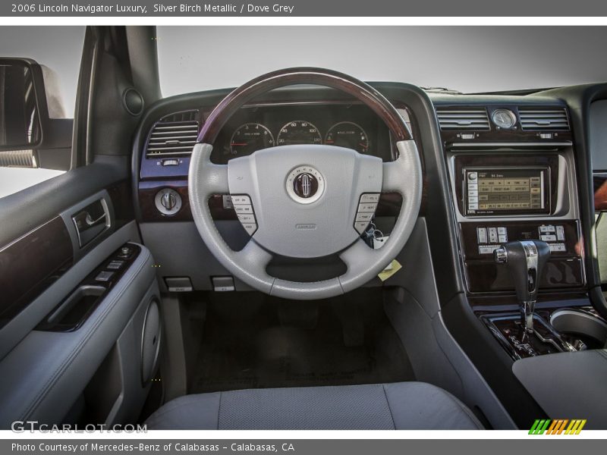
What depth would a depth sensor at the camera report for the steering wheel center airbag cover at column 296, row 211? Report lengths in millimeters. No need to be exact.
Maybe 901 mm.
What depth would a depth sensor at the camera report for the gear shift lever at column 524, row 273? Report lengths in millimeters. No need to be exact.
Maybe 909 mm.
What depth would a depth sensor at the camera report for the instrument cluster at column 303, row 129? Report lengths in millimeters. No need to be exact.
Maybe 1107 mm.
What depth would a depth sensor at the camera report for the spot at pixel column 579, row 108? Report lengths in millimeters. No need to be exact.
Maybe 1096 mm.
